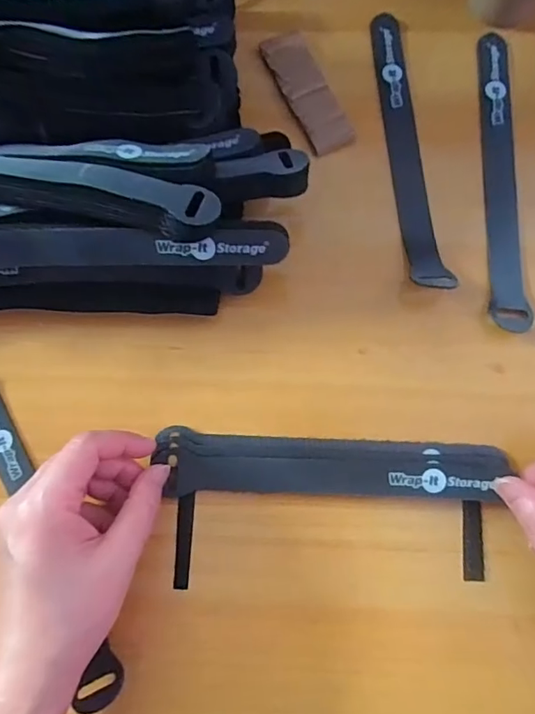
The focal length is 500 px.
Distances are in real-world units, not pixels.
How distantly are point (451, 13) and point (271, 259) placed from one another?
24.8 cm

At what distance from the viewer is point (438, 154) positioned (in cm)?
32.7

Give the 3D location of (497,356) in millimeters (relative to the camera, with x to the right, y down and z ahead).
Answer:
(137, -1, 297)

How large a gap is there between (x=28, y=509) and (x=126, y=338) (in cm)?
11.9

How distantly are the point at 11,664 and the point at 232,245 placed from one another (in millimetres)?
218

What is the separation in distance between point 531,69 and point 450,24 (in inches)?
2.56

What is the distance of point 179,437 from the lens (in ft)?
0.951

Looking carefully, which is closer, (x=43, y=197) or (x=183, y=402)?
(x=43, y=197)

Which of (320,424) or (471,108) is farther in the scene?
(471,108)

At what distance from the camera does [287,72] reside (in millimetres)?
340

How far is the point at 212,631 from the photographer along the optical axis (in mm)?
274

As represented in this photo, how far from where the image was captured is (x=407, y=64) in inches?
13.54

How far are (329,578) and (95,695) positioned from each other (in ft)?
0.439

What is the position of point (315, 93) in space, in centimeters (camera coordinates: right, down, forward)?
(3.2, -17.7, 33.6)

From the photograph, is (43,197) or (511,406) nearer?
(43,197)

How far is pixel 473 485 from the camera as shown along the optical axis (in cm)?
27.2

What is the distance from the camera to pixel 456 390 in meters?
0.295

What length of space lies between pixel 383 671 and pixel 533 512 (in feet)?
0.391

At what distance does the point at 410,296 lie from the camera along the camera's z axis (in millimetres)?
305

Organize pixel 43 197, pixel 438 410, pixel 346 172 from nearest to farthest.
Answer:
pixel 43 197 → pixel 438 410 → pixel 346 172

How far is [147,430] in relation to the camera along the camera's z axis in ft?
0.954

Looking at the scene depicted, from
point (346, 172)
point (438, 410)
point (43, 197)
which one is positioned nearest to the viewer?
point (43, 197)

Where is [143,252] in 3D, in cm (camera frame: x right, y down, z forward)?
(-6.7, -5.6, 27.0)
